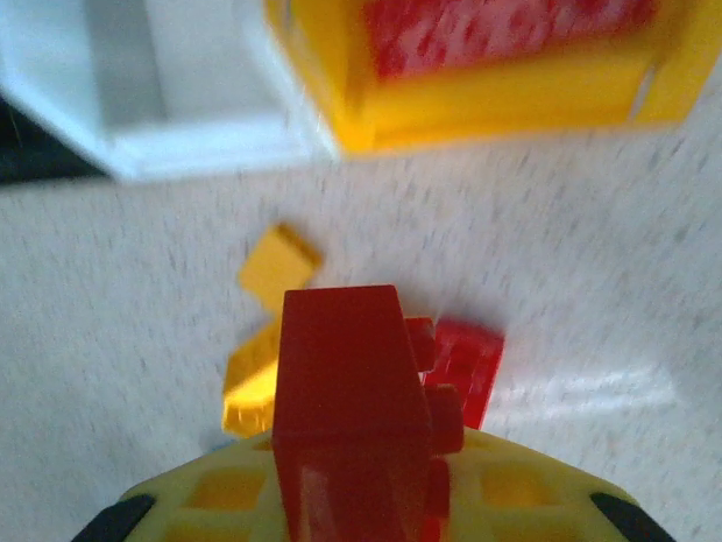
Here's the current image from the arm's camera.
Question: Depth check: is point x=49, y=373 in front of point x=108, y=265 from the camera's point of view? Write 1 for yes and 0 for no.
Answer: 0

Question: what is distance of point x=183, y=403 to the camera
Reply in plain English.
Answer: 12 inches or so.

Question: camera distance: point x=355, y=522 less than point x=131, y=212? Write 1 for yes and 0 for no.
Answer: 1

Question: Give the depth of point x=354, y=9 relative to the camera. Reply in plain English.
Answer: Around 7 inches.

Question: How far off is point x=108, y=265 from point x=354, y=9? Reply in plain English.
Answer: Estimated: 9 inches.

